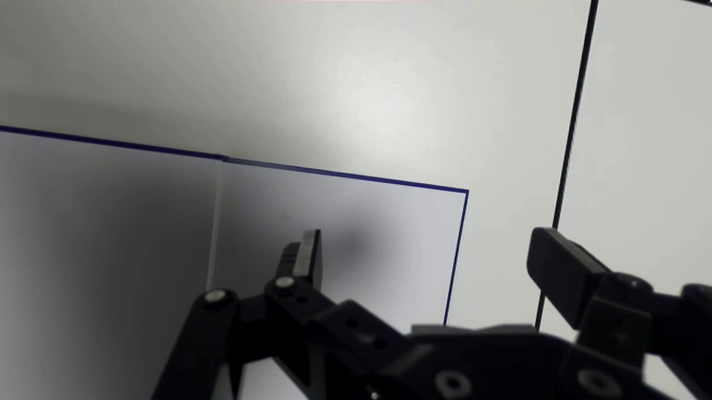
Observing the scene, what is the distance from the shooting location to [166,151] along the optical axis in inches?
11.13

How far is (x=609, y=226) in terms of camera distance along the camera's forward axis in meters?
0.364

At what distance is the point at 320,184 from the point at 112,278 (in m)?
0.171

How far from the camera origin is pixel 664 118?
36.0 cm

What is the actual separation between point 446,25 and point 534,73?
8.9 cm

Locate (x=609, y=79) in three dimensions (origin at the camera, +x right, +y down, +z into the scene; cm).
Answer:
(23.5, -10.9, 34.4)

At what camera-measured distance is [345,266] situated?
0.320 metres

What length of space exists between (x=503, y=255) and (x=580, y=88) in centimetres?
16.5

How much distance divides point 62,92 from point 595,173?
0.441m

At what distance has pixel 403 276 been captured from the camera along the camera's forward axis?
33.1 centimetres

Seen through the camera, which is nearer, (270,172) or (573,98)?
(270,172)

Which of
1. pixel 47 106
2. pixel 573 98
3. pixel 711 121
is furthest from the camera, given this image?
pixel 711 121

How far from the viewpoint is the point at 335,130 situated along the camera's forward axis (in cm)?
30.5

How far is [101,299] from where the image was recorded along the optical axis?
0.286 metres

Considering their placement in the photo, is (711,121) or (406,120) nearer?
(406,120)

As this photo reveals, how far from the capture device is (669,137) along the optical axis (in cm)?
36.4

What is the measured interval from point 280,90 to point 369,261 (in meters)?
0.158

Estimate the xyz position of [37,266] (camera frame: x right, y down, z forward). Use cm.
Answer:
(-22.5, 4.9, 27.5)

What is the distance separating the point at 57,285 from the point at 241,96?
7.61 inches

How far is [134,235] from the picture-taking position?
11.23 inches

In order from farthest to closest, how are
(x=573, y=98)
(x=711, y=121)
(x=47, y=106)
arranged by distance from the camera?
(x=711, y=121), (x=573, y=98), (x=47, y=106)

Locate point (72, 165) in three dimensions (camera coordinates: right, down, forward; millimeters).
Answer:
(-197, -24, 270)

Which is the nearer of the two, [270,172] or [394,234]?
[270,172]
